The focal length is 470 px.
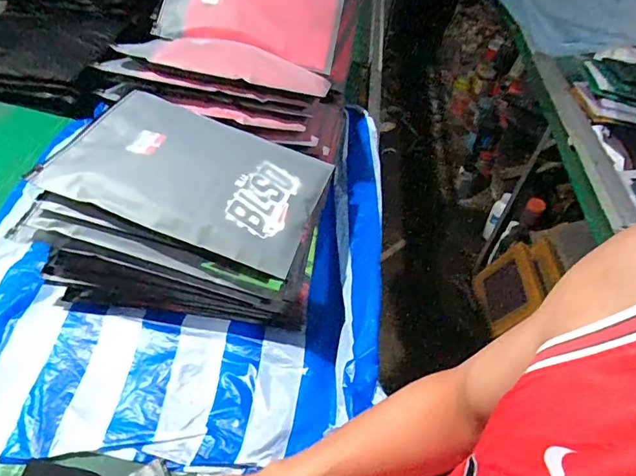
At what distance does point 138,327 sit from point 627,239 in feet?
1.97

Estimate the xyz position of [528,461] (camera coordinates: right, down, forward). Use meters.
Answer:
(0.119, 0.126, 0.260)

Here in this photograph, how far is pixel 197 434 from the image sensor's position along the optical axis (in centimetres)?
58.1

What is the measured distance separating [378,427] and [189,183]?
0.39m

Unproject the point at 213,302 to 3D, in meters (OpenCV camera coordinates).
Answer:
(-0.145, 0.090, 0.649)

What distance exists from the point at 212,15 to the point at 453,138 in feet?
6.00

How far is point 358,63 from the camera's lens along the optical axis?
1258mm

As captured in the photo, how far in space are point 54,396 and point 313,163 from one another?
475 mm

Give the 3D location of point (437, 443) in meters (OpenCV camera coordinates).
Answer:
(0.110, 0.188, 0.424)

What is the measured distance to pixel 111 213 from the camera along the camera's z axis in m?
0.59

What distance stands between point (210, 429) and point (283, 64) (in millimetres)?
613

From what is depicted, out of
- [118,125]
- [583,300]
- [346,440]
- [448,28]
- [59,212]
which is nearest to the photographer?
[583,300]

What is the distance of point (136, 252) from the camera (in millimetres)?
602

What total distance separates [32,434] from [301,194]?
45.0cm

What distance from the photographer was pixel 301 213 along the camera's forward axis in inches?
25.49

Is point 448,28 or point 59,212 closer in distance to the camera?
point 59,212

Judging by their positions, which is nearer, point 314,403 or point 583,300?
point 583,300

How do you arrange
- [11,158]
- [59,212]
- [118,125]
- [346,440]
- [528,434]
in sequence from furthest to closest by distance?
1. [11,158]
2. [118,125]
3. [59,212]
4. [346,440]
5. [528,434]

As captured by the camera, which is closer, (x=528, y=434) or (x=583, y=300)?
(x=528, y=434)

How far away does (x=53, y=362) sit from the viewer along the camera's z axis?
2.056 feet

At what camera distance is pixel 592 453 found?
0.23 metres

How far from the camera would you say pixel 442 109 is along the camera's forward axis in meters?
2.56

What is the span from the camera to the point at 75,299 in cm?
69.5
